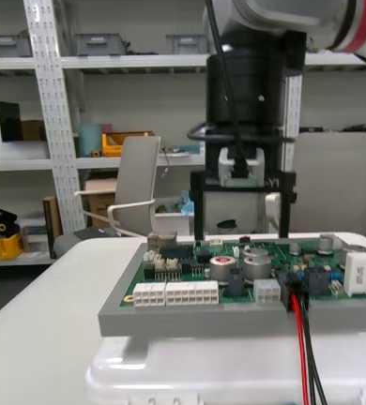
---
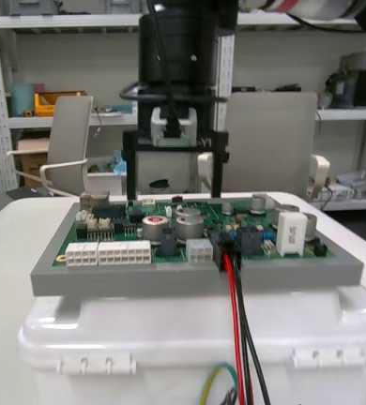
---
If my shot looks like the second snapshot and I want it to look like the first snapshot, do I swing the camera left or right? left
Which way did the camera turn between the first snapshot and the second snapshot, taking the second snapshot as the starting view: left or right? left
